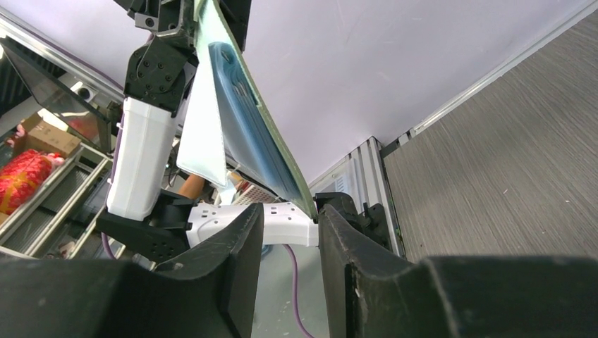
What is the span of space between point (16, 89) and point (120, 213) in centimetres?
444.2

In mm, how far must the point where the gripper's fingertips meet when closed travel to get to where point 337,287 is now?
69

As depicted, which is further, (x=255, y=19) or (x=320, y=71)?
(x=320, y=71)

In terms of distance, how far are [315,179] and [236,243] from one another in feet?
2.490

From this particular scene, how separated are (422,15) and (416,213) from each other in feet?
1.185

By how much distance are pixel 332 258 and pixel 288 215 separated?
0.360m

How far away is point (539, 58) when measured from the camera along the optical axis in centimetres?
48.0

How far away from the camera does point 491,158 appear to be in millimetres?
454

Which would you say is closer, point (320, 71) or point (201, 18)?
point (201, 18)

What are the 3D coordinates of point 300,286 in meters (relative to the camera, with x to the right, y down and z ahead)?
(0.012, 0.243, 0.651)

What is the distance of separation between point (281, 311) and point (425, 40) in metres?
0.628

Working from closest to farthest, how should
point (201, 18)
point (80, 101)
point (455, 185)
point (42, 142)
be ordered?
point (201, 18)
point (455, 185)
point (80, 101)
point (42, 142)

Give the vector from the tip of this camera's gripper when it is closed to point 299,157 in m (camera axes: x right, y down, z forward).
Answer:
(0.014, -0.059, 0.653)

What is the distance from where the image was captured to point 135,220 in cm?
40.8

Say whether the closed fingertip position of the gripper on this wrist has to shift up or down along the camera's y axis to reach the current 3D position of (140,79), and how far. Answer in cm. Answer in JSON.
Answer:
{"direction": "up", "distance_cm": 11.3}

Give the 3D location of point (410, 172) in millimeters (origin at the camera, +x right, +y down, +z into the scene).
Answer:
(217, 0, 572)

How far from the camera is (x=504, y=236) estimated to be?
0.382 metres

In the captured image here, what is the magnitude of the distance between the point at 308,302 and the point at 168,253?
0.305m

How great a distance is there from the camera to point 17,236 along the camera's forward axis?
9.972 ft

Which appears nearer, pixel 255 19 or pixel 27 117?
pixel 255 19

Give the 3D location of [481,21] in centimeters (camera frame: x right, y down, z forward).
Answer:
(34.3, -27.8, 55.4)

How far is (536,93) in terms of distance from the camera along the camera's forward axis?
0.452m

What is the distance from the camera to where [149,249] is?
42.1cm

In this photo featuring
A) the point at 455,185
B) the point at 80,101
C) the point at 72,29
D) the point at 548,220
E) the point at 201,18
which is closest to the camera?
the point at 201,18

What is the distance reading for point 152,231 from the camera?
16.06 inches

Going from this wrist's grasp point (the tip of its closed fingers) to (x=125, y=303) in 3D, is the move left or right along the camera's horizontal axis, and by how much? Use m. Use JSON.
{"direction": "left", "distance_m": 0.017}

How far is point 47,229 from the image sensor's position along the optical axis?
314.8 centimetres
